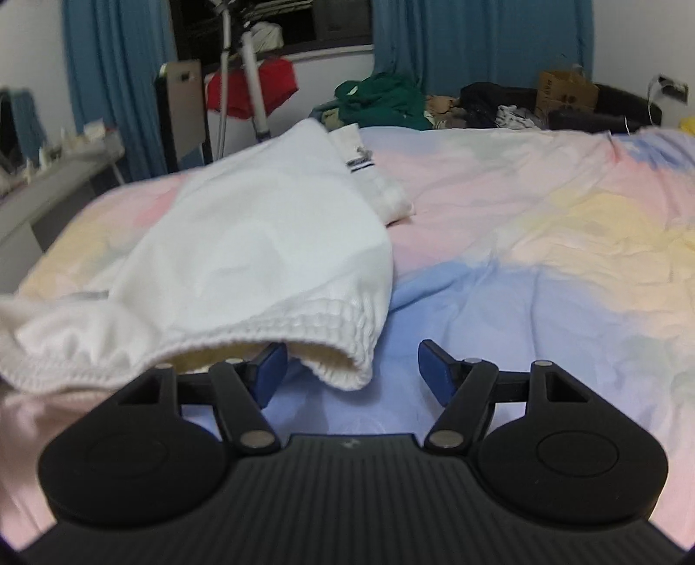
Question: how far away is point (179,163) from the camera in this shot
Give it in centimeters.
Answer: Approx. 93.3 centimeters

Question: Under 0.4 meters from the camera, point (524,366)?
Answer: Yes

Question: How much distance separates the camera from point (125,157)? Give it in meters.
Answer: Approx. 1.460 meters

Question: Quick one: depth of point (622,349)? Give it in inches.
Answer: Approx. 7.0 inches

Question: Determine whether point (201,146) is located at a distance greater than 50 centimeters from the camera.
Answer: Yes

